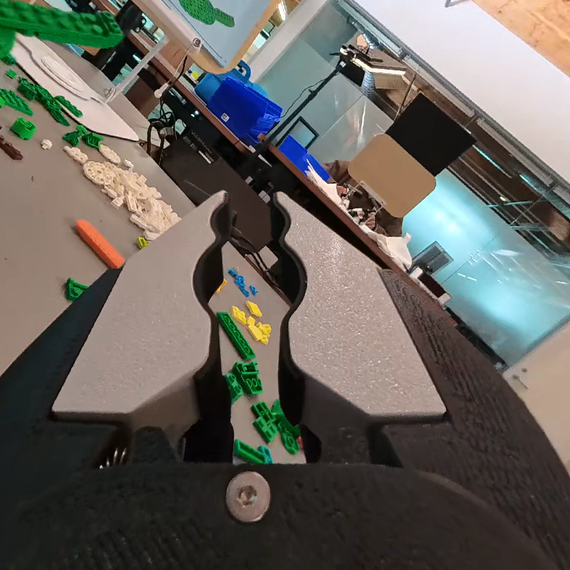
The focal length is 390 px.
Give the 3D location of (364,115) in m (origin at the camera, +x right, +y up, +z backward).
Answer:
(0.793, 1.757, -3.777)

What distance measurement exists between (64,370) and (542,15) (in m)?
4.575

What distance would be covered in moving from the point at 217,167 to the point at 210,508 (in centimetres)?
66.1

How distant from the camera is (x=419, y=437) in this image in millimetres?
67

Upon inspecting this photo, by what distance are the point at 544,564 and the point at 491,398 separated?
24 mm

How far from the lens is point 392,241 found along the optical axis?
1.941m

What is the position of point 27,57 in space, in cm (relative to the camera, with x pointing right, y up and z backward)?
(-32.5, 28.8, -41.9)

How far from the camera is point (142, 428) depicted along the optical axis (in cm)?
6.6

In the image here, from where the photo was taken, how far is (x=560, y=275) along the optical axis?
12.533 ft

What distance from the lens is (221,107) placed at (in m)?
1.869

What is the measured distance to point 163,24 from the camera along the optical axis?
1.495 ft

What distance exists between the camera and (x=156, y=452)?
61 millimetres

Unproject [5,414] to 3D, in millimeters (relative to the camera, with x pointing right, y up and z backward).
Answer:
(-47, -21, -64)

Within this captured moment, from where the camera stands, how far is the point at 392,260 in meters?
1.739

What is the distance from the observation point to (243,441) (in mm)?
252

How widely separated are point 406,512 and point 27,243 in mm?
236
